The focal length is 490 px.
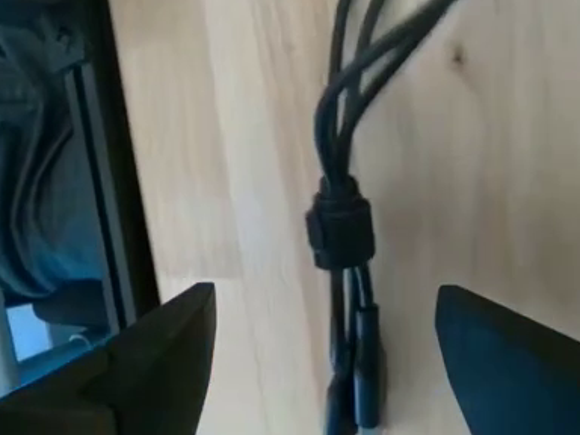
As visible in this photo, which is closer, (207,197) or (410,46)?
(410,46)

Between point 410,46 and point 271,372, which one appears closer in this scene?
point 410,46

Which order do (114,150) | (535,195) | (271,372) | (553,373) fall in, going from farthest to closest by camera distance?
(114,150), (271,372), (535,195), (553,373)

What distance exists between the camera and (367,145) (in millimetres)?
129

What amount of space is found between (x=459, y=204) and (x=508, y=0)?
4.5cm

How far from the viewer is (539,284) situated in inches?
4.35

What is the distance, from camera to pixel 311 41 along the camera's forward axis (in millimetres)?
133

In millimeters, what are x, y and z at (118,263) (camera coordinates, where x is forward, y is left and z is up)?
(192, 67, -18)

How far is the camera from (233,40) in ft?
0.486

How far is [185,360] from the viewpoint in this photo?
0.083 metres

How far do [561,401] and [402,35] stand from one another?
0.277ft

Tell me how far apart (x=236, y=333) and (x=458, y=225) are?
0.084 meters

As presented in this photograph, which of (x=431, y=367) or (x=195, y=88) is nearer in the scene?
(x=431, y=367)

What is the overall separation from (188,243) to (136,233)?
0.101 ft

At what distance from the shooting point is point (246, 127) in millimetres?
150

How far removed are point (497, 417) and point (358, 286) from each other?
0.052 meters

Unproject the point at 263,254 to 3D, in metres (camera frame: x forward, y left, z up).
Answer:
(0.154, 0.008, -0.011)

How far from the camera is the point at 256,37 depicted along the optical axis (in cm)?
14.3

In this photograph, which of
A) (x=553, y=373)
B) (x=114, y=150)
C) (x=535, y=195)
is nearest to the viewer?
(x=553, y=373)

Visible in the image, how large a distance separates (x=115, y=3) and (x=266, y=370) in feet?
0.454

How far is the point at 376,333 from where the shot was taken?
0.432 ft

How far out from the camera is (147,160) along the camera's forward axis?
17.8cm

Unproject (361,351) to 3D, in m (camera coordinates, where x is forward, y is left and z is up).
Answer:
(0.132, -0.019, -0.036)
